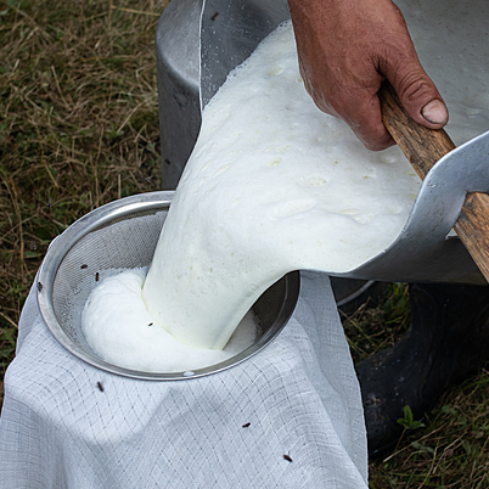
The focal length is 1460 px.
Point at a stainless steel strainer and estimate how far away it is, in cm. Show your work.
Pixel: (131, 249)
Edge pixels: (48, 258), (287, 316)
Size in pixels = sqrt((287 - 48)**2 + (316 - 258)**2) = 246 px
True size ~ 22.7 cm
Depth = focal length * true size / size in pixels = 1460 * 22.7 / 246 = 134.7 cm
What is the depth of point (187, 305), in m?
1.24
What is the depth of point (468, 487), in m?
1.73
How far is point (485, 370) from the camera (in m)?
1.87
